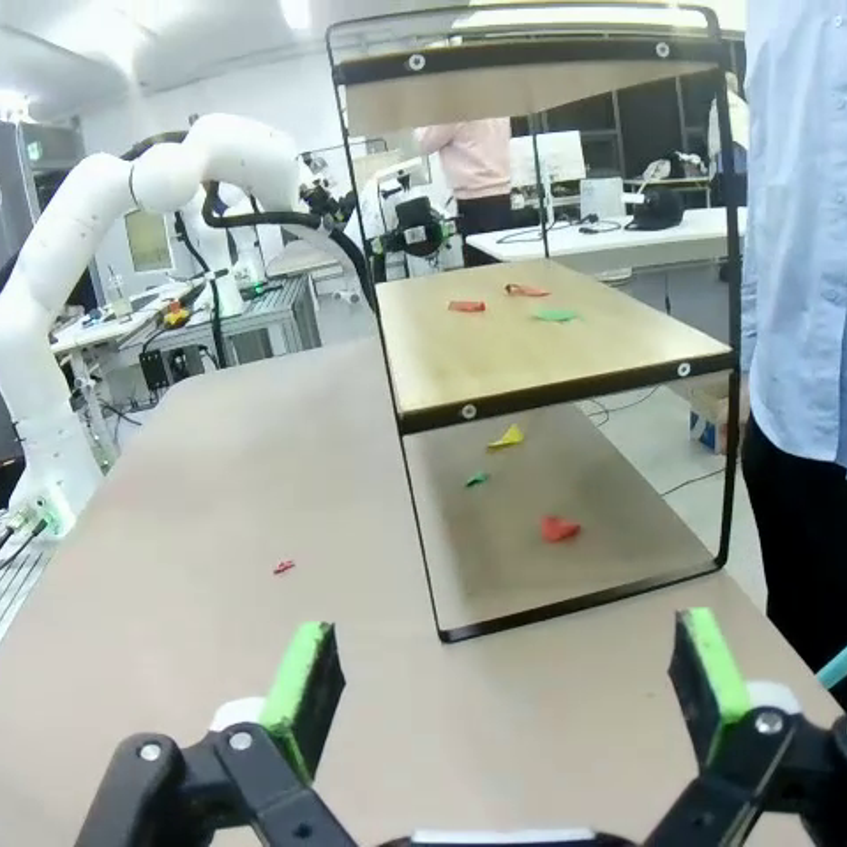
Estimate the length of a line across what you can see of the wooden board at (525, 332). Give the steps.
Actual size ≈ 20.1 cm
Edges: (388, 357), (656, 309)
Size in the image = √((656 − 388)² + (357 − 309)²) = 272 px
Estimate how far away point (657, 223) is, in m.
1.886
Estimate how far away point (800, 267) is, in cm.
54.1
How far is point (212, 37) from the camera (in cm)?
404.0
